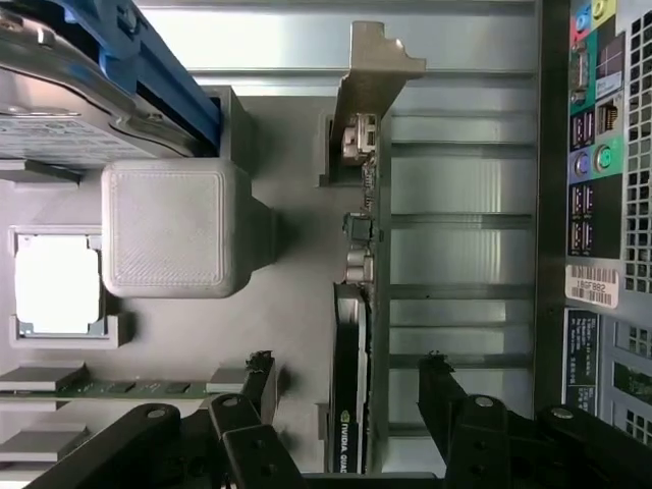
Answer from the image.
What's the range from the camera to point (479, 434)?
Options: 47 mm | 87 mm | 25 mm
87 mm

For this image, is point (99, 279) less than 100 mm away from the camera?
Options: Yes | No
No

At what distance from the camera does point (327, 101) appear?
Options: 339 mm | 90 mm | 140 mm | 218 mm
218 mm

How much farther away does point (199, 327) sit than point (625, 80)?
Options: 22 mm | 53 mm | 14 mm | 34 mm
53 mm

So how far away from us is point (646, 321) in this picture?
Options: 156 mm | 433 mm | 260 mm
156 mm

If you stretched a string from point (625, 80) straight to point (99, 279), how long would it be?
Options: 397 mm | 261 mm | 171 mm | 112 mm
261 mm

